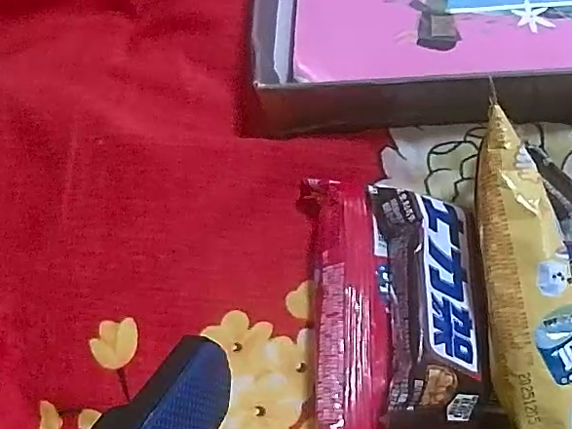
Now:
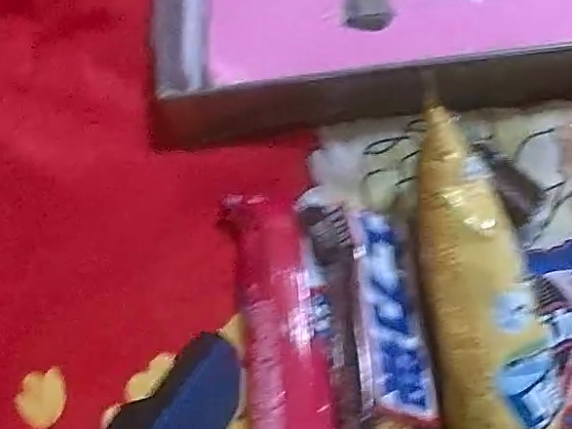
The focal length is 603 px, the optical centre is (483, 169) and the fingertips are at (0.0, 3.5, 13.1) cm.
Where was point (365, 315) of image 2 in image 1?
[423, 277]
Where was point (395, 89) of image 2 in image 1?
[459, 97]
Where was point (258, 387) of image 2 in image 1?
[323, 337]
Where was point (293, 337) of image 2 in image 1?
[358, 297]
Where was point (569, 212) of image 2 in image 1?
out of view
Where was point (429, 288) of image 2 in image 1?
[481, 257]
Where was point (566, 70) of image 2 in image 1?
out of view
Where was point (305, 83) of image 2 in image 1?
[381, 85]
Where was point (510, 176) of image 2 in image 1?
[556, 178]
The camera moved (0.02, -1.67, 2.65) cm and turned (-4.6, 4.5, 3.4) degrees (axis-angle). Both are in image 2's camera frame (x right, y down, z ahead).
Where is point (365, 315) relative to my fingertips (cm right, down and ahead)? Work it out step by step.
Same point in image 1: (423, 277)
Lens distortion: small
Corrected for the turn = (423, 277) rotated by (4.6, -4.5, -3.4) degrees = (381, 233)
Disparity in y = 233 - 315 = -82 px
Pixels from centre = 233 - 169 = 64 px
Depth = (focal length × move down - pixels from centre × move ahead) / disparity = (603 × (-1.67) - 64 × 2.65) / (-82) = (-1007.01 - 169.6) / (-82) = -1176.61 / (-82) = 14.3 cm
Right of the camera = (x - centre x) × depth / focal length = (365 - 483) × 14.3 / 603 = -2.8 cm
Down from the camera = (y - centre y) × depth / focal length = (315 - 169) × 14.3 / 603 = 3.5 cm
Offset = (right, down, depth) - fingertips = (-2.8, 3.5, 14.3) - (0.0, 3.5, 13.1) = (-2.8, 0.0, 1.2) cm
If I closed now, would that point be between the fingertips? maybe
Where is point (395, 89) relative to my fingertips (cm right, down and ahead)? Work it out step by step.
Same point in image 1: (459, 97)
Lens distortion: small
Corrected for the turn = (459, 97) rotated by (4.6, -4.5, -3.4) degrees = (405, 50)
Disparity in y = 50 - 89 = -39 px
Pixels from centre = 50 - 169 = -119 px
Depth = (focal length × move down - pixels from centre × move ahead) / disparity = (603 × (-1.67) - (-119) × 2.65) / (-39) = (-1007.01 - (-315.35)) / (-39) = -691.66 / (-39) = 17.7 cm
Right of the camera = (x - centre x) × depth / focal length = (395 - 483) × 17.7 / 603 = -2.6 cm
Down from the camera = (y - centre y) × depth / focal length = (89 - 169) × 17.7 / 603 = -2.3 cm
Offset = (right, down, depth) - fingertips = (-2.6, -2.3, 17.7) - (0.0, 3.5, 13.1) = (-2.6, -5.8, 4.6) cm
If I closed now, would that point be between the fingertips? no
